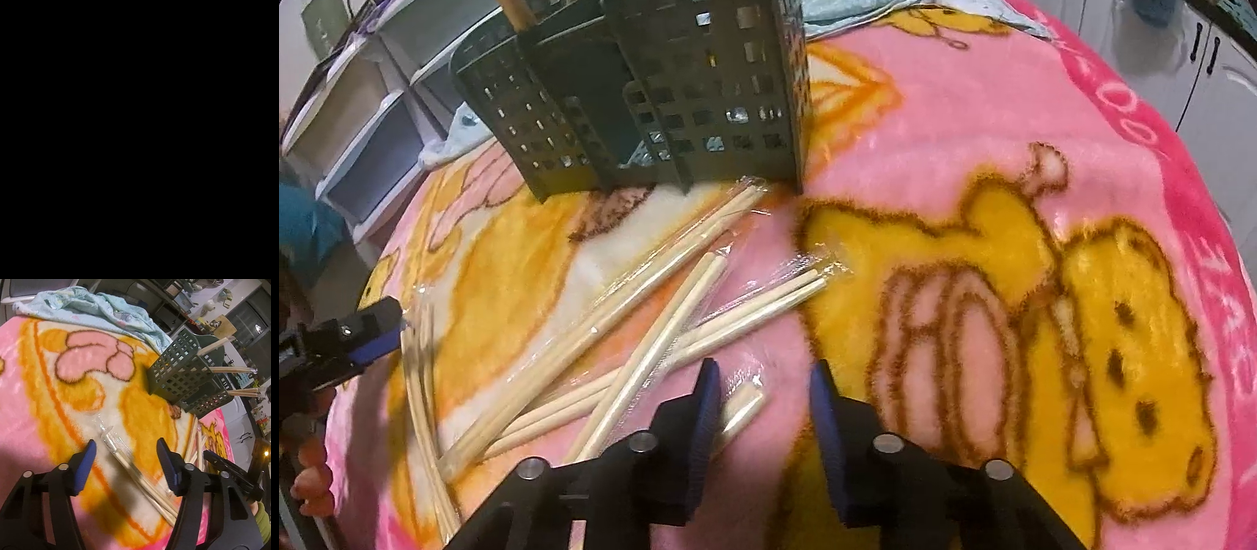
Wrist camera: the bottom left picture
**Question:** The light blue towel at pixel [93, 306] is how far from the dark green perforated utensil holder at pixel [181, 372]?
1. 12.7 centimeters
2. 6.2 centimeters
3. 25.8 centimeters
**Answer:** 3. 25.8 centimeters

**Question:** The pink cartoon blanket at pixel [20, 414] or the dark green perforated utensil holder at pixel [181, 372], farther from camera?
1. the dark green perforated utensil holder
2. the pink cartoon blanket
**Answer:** 1. the dark green perforated utensil holder

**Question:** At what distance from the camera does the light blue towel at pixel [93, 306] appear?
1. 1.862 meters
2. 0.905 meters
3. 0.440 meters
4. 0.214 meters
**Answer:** 4. 0.214 meters

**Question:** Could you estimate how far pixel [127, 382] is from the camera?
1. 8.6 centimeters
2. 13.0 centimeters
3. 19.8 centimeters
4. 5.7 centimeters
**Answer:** 3. 19.8 centimeters

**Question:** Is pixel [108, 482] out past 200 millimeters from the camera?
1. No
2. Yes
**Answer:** 1. No

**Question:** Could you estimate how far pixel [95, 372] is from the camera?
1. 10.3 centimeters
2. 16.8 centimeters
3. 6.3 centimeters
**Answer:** 2. 16.8 centimeters

